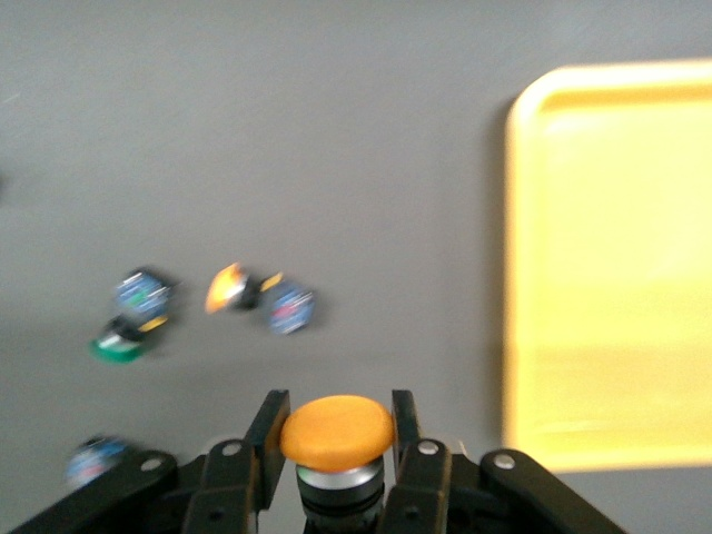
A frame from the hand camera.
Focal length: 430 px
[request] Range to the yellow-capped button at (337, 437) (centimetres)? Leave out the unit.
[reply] 13.3
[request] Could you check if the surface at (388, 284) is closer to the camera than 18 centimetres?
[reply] no
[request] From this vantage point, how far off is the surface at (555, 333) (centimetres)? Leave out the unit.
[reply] 38.4
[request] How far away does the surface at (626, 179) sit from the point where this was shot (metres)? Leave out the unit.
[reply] 0.358
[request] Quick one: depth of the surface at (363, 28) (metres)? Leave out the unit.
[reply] 0.340
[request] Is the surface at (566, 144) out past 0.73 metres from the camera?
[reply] no
